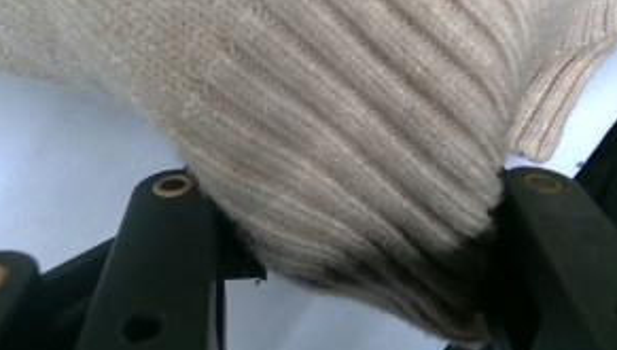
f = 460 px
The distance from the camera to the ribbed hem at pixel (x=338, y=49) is 7 cm.
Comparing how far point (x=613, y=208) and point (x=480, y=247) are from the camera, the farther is point (x=613, y=208).
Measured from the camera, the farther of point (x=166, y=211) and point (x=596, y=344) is point (x=166, y=211).
